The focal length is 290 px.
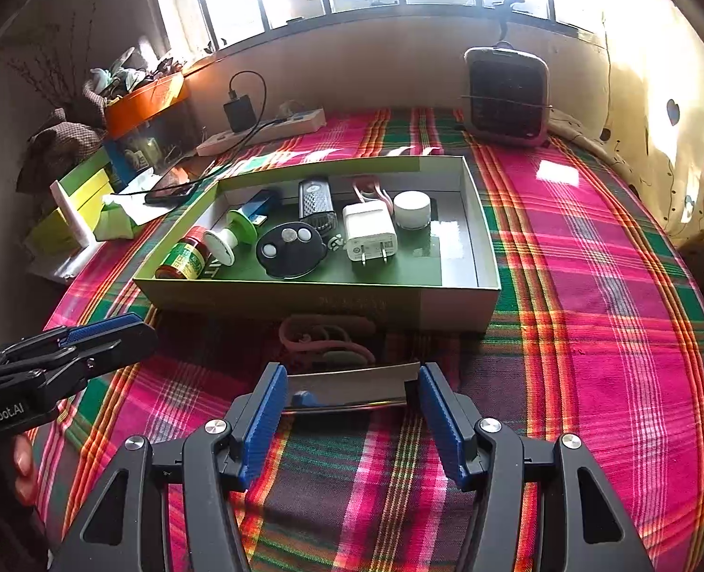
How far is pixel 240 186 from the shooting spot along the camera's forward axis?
271 mm

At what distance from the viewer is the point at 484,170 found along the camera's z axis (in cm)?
26.7

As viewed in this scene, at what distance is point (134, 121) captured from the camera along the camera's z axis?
0.413 meters

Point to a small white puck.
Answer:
[413,209]

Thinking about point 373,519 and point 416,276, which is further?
point 416,276

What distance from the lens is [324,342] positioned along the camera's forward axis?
0.453 ft

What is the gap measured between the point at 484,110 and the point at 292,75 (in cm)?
39.7

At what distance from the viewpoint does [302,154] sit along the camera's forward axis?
1.171 ft

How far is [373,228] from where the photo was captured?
0.608ft

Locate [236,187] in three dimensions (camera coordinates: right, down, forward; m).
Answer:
(-0.119, -0.103, 0.273)

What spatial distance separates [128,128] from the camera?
1.376ft

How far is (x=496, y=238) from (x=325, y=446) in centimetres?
17.8

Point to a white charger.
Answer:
(369, 232)

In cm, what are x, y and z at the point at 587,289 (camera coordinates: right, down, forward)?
(15.8, 0.1, 14.8)

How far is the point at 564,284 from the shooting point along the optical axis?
6.09 inches

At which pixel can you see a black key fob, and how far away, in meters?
(289,251), 0.189 meters

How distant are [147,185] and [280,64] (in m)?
0.360

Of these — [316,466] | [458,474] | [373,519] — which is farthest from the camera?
[316,466]

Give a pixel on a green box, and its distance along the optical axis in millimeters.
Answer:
(314, 300), 147 millimeters

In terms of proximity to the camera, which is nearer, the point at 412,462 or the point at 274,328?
the point at 412,462

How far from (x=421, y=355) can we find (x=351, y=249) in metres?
0.082
